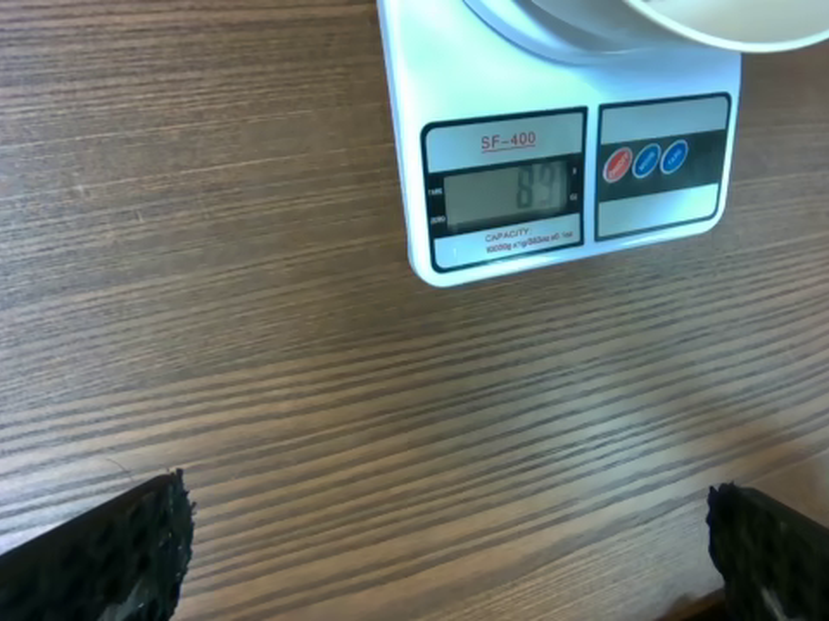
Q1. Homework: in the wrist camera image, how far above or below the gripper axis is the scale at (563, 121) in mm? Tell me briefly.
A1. Looks like 43 millimeters up.

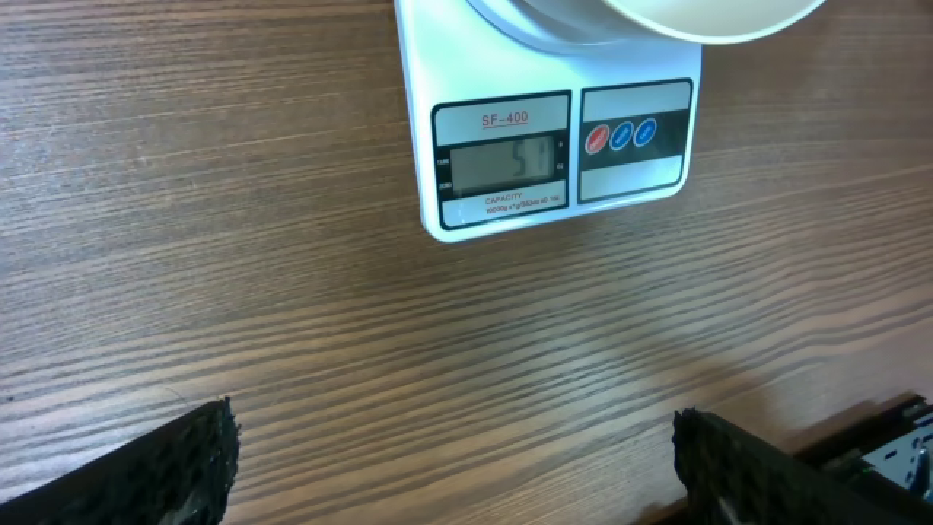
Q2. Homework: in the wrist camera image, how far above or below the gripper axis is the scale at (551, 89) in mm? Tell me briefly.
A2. Looks like 49 millimeters up.

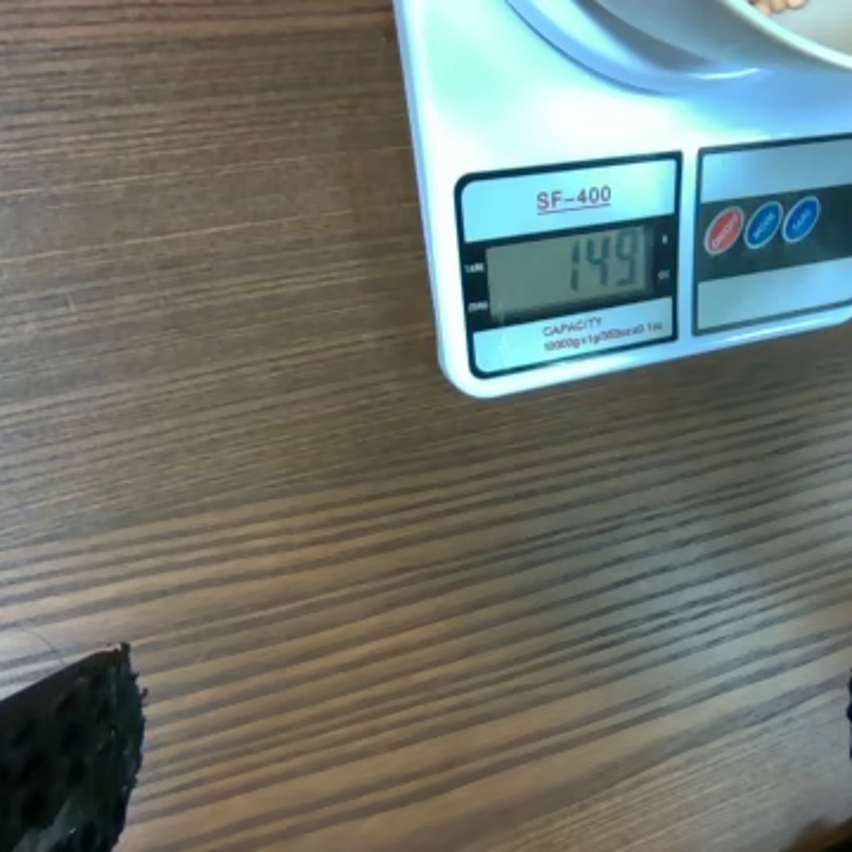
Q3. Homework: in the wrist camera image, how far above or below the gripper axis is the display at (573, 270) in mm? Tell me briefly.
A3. Looks like 17 millimeters up.

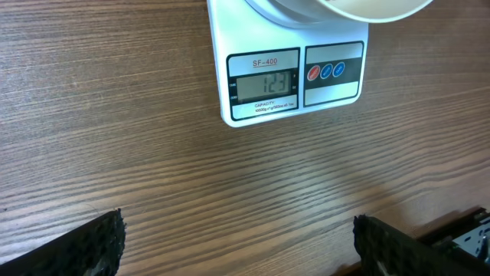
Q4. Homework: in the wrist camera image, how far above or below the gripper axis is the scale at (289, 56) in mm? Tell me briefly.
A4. Looks like 41 millimeters up.

